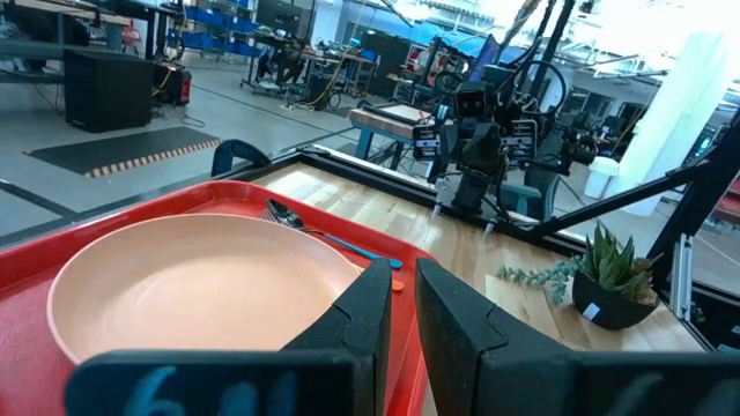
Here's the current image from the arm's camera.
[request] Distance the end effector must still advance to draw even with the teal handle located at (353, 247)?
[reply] 36.3 centimetres
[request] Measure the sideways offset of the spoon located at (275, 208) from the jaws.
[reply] 14.2 centimetres to the left
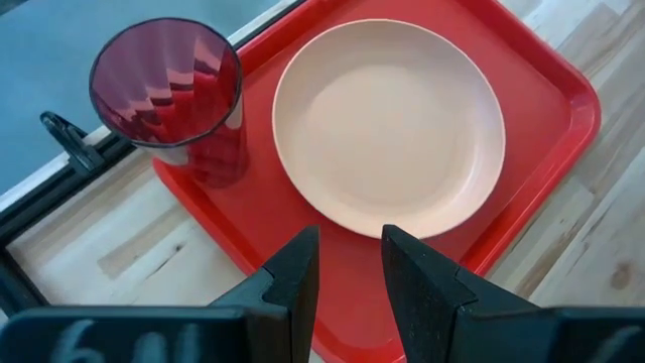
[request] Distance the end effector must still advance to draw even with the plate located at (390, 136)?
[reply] 27.2 centimetres
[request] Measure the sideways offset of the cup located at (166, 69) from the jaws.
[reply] 12.7 centimetres to the left
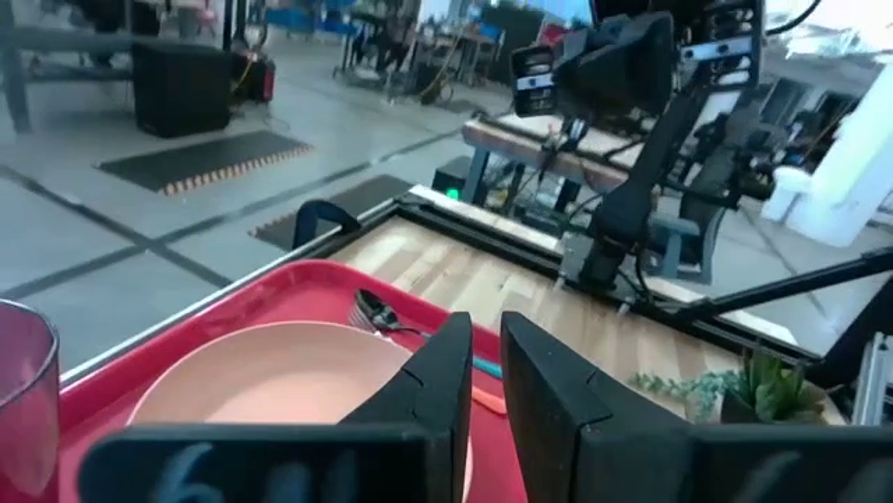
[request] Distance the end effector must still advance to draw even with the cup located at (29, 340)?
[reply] 9.3 centimetres
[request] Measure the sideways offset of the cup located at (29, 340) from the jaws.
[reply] 21.5 centimetres to the left
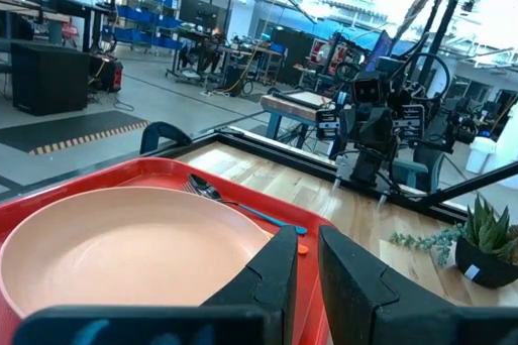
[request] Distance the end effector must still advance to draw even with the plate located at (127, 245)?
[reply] 21.4 centimetres
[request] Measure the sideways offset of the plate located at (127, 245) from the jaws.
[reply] 17.8 centimetres to the left
